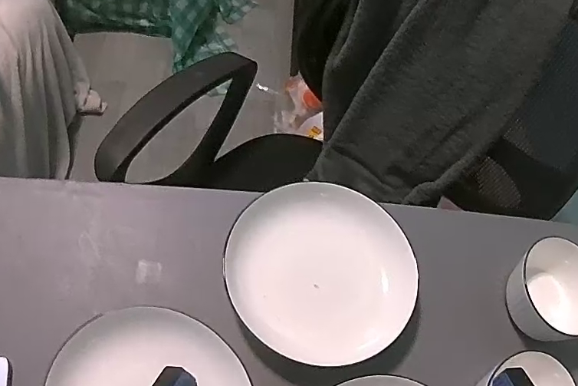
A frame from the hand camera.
I need the width of the wide white plate at 320,272. [cm] Reply in plain English. My estimate is 17.1 cm.
From where this photo was taken, how far away is the dark grey garment at 461,8, in cm? Reply in plain English. It's about 51.1 cm away.
If I'm looking through this camera, how far away is the wide white plate at 320,272, in cm? Reply in plain English. The camera is 42.4 cm from the wide white plate at 320,272.
